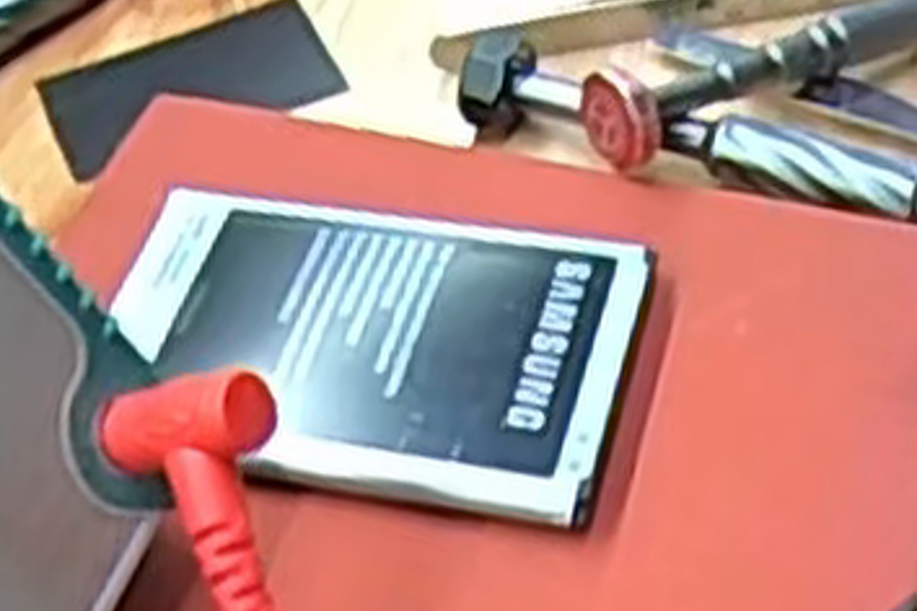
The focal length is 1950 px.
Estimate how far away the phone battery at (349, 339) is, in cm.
29.1
